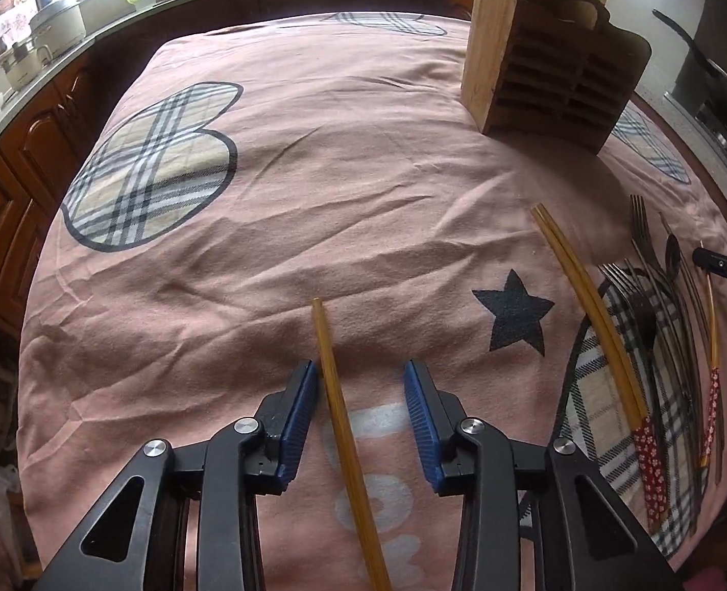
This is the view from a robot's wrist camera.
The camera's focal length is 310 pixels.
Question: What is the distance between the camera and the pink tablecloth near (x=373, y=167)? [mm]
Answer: It's about 177 mm away.

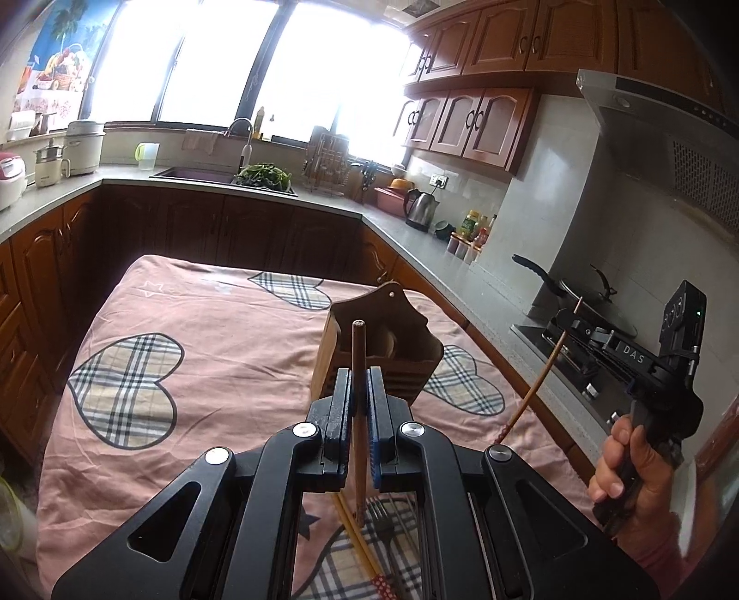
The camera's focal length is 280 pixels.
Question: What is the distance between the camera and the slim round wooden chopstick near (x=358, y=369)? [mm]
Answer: It's about 120 mm away.

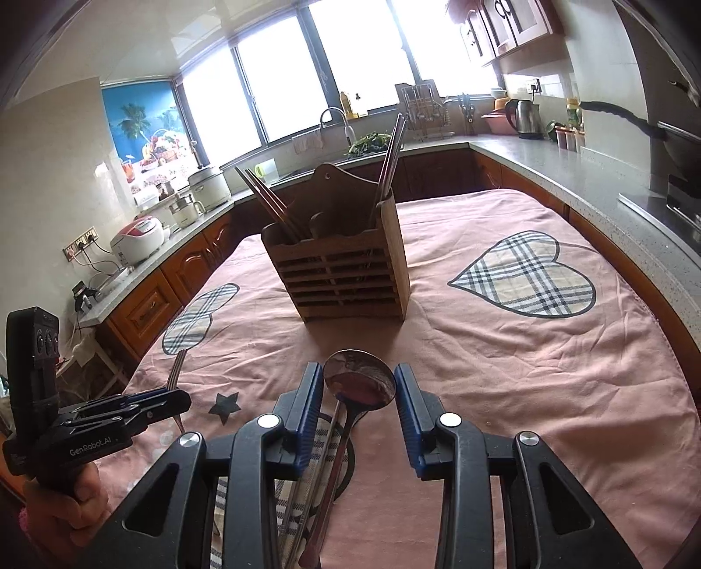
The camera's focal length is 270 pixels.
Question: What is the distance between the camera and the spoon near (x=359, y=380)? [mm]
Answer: It's about 113 mm away.

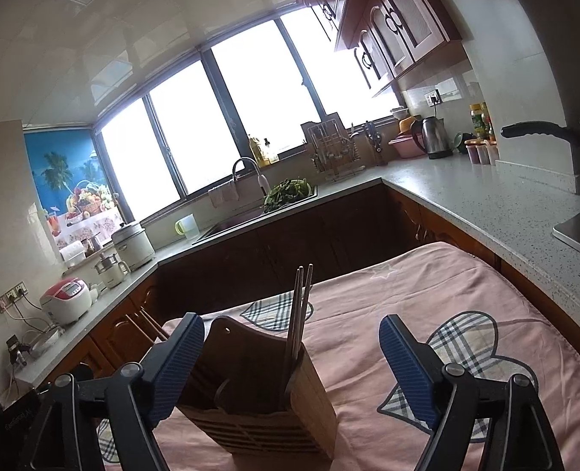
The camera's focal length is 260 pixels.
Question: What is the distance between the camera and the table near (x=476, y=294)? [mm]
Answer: It's about 340 mm away.

